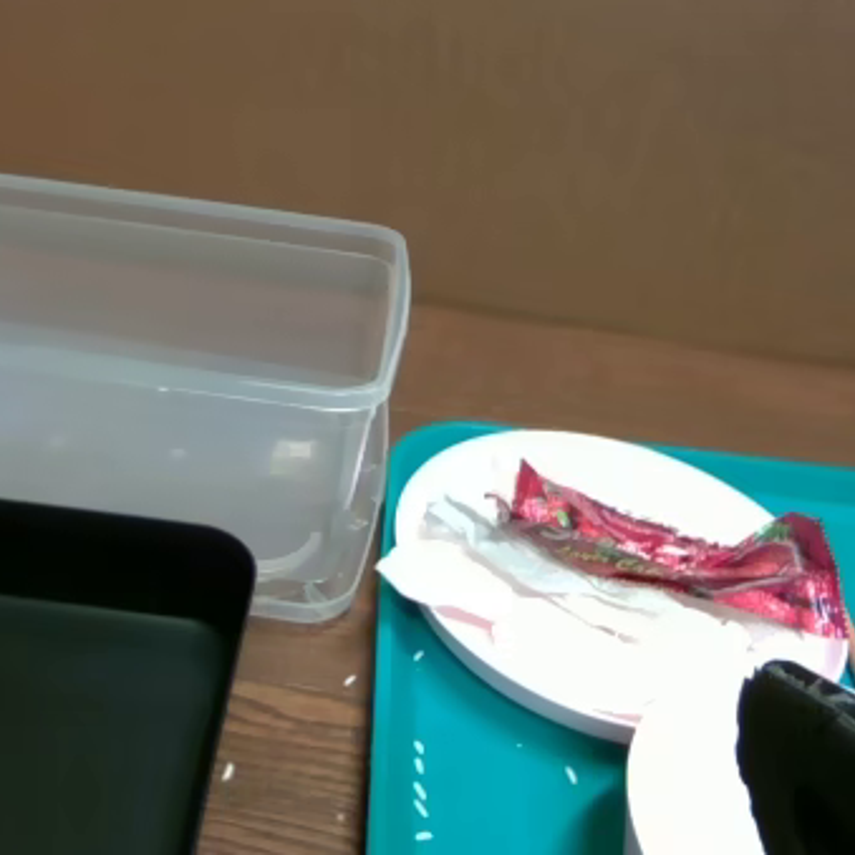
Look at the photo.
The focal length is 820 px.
Input: Bucketing x into two bins where bin 0 is the right half, which does the red shiny snack wrapper fall in, column 1 or column 0?
Output: column 0
Input: For 'the gripper does not have the red shiny snack wrapper on its ___ side' to be accurate in the camera view, which word goes in the blank, left or right?
Output: left
